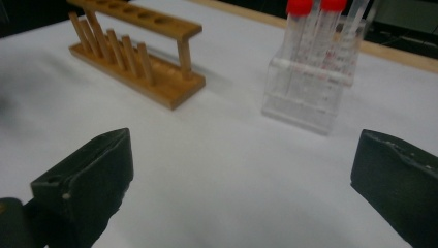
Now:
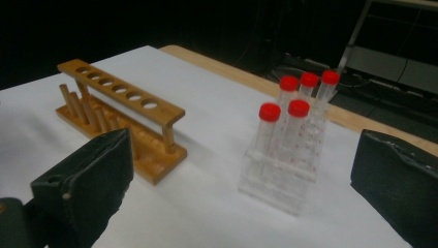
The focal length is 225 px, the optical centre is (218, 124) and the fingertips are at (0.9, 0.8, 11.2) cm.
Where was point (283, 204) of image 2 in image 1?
[312, 122]
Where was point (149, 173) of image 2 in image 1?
[166, 97]
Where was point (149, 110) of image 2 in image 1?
[162, 25]
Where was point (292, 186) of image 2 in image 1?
[324, 97]
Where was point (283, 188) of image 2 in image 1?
[313, 102]
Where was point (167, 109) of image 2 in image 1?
[182, 24]
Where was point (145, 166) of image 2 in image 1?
[161, 92]
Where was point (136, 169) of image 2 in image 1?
[153, 95]
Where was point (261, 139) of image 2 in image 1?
[289, 42]
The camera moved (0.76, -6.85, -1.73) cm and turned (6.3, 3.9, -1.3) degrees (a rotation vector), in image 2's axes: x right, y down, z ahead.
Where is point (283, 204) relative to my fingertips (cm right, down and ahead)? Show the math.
Same point in image 1: (312, 122)
Lens distortion: small
Without the rotation = (312, 122) rotated by (-6.3, -3.9, 1.3) degrees = (295, 148)
Parallax in y = 148 - 204 = -56 px
Pixels from centre = 148 - 124 = 24 px
Depth = (focal length × move down - pixels from centre × move ahead) / parallax = (225 × (-6.85) - 24 × (-1.73)) / (-56) = (-1541.25 - (-41.52)) / (-56) = -1499.73 / (-56) = 26.8 cm
Right of the camera = (x - centre x) × depth / focal length = (283 - 218) × 26.8 / 225 = 7.7 cm
Down from the camera = (y - centre y) × depth / focal length = (204 - 124) × 26.8 / 225 = 9.5 cm
From the fingertips = (right, down, depth) - fingertips = (7.7, 9.5, 26.8) - (0.9, 0.8, 11.2) = (6.8, 8.7, 15.6) cm
Between the fingers? no
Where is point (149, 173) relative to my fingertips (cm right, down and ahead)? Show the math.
Same point in image 1: (166, 97)
Lens distortion: small
Without the rotation = (166, 97) rotated by (-6.3, -3.9, 1.3) degrees = (150, 120)
Parallax in y = 120 - 173 = -53 px
Pixels from centre = 120 - 124 = -4 px
Depth = (focal length × move down - pixels from centre × move ahead) / parallax = (225 × (-6.85) - (-4) × (-1.73)) / (-53) = (-1541.25 - 6.92) / (-53) = -1548.17 / (-53) = 29.2 cm
Right of the camera = (x - centre x) × depth / focal length = (149 - 218) × 29.2 / 225 = -9.0 cm
Down from the camera = (y - centre y) × depth / focal length = (173 - 124) × 29.2 / 225 = 6.4 cm
From the fingertips = (right, down, depth) - fingertips = (-9.0, 6.4, 29.2) - (0.9, 0.8, 11.2) = (-9.9, 5.6, 18.0) cm
Between the fingers? no
